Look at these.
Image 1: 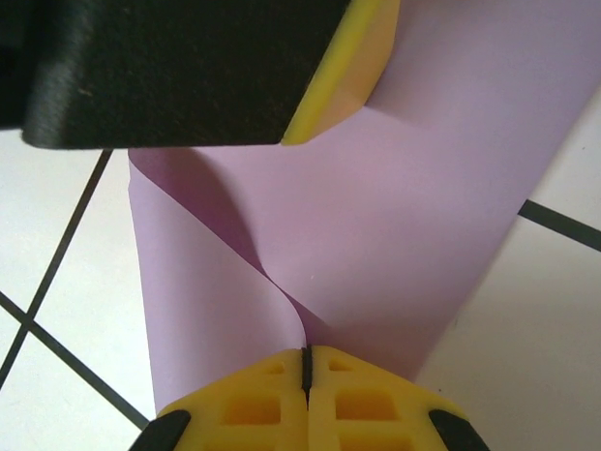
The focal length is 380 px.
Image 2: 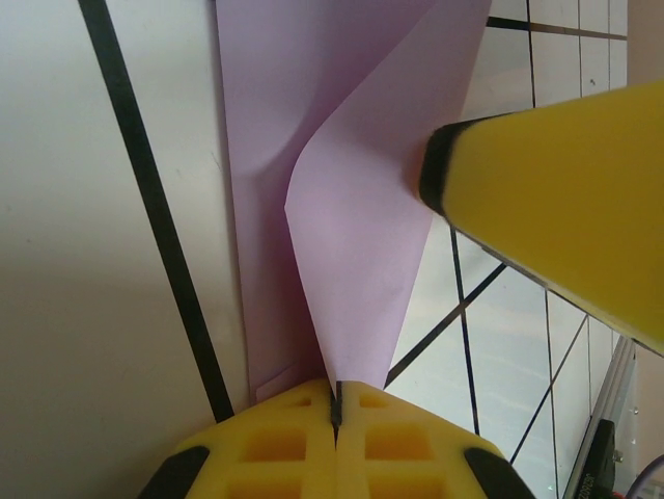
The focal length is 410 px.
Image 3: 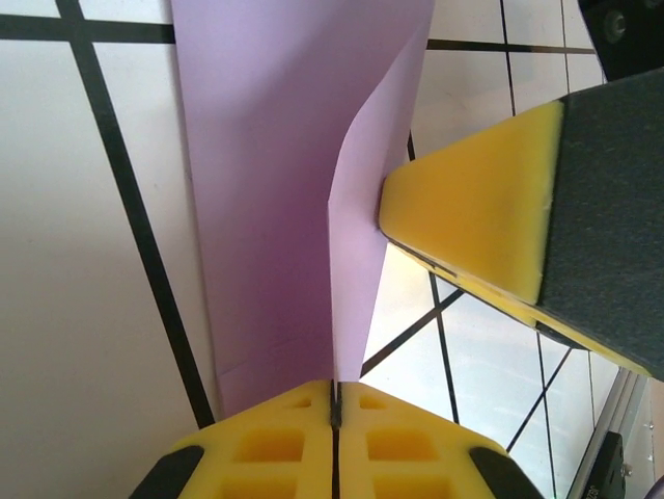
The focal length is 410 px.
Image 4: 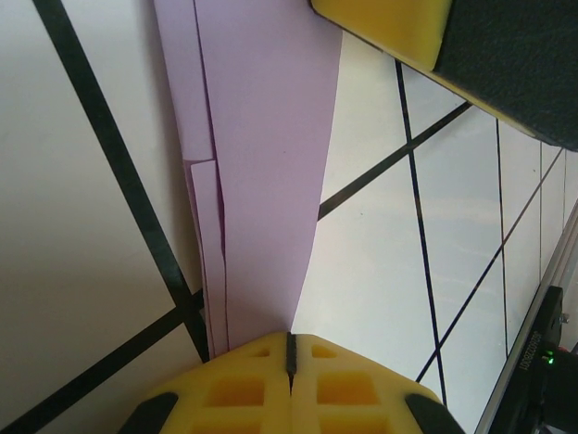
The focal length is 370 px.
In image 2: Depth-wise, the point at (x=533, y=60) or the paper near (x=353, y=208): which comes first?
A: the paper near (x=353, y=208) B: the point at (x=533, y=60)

A

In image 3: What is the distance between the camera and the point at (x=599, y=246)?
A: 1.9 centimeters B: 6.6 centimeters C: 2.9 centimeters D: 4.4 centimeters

B

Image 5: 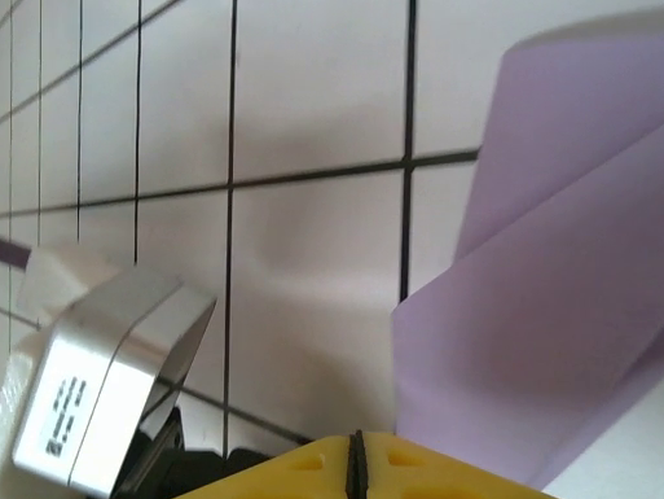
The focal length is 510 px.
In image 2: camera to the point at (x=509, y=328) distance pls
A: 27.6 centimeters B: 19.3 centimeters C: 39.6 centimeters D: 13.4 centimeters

B

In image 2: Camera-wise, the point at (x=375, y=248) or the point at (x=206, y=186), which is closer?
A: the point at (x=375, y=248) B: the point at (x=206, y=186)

B

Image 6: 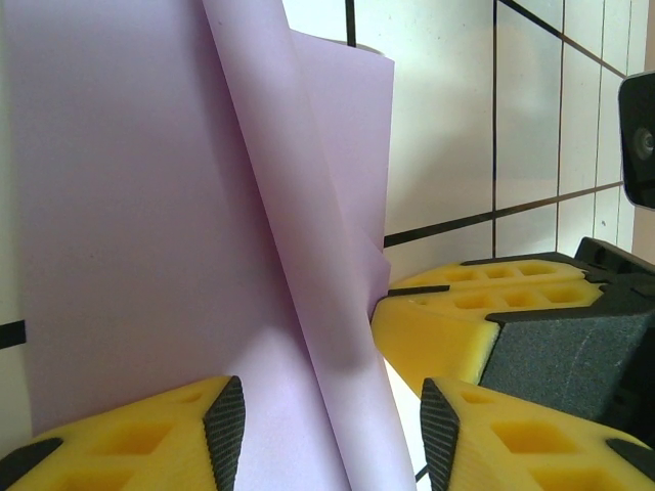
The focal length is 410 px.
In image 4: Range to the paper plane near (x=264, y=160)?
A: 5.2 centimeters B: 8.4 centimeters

B

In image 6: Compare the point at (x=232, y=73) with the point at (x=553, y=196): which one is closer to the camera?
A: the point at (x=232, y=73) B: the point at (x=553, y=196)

A

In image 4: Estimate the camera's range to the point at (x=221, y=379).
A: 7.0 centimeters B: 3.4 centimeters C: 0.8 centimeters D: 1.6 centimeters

A

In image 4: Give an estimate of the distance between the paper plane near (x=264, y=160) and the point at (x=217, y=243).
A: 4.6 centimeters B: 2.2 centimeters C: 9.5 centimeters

B

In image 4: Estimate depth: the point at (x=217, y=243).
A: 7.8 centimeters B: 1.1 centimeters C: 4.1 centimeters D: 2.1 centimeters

A

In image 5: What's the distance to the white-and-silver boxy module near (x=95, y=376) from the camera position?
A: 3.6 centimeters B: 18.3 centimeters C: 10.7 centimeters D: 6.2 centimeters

C

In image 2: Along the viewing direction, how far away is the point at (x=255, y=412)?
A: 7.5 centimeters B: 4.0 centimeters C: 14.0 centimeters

A

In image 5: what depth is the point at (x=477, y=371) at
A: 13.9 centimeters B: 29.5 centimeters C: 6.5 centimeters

A

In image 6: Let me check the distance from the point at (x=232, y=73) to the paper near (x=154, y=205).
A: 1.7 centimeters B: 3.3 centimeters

B

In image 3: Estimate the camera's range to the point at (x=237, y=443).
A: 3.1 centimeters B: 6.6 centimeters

B

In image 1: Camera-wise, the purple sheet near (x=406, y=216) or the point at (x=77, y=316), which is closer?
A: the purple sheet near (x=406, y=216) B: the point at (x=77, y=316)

A

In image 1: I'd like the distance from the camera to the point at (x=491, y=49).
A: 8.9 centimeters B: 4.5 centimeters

A

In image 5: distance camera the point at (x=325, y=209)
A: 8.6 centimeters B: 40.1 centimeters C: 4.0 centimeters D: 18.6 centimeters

D

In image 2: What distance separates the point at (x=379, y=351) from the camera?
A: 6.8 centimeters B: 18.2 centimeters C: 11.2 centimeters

C

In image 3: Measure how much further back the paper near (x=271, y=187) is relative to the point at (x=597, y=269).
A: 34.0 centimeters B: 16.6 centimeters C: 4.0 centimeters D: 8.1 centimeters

C

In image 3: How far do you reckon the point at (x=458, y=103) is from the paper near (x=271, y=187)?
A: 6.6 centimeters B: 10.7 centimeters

B

